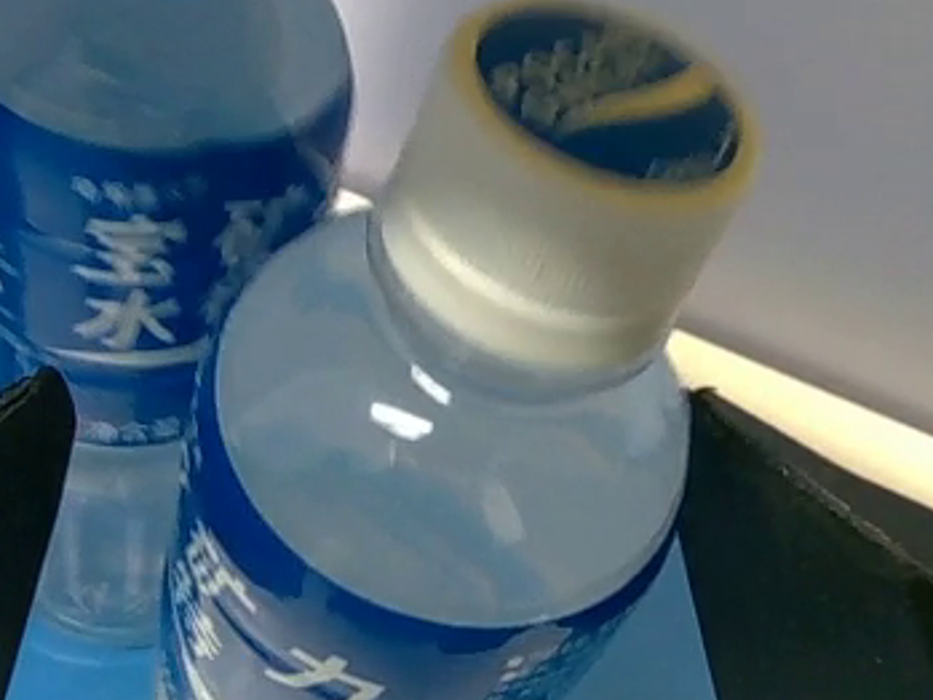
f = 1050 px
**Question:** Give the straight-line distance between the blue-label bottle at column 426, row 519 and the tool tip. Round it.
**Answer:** 2 in

